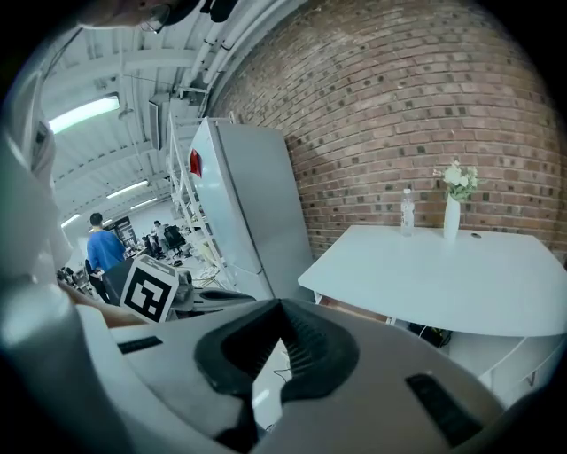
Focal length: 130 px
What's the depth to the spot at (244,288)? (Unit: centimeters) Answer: 99.5 centimeters
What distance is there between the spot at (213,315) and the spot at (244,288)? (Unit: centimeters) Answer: 105.1 centimeters
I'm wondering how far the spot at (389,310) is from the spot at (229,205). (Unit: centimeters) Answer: 70.8 centimeters
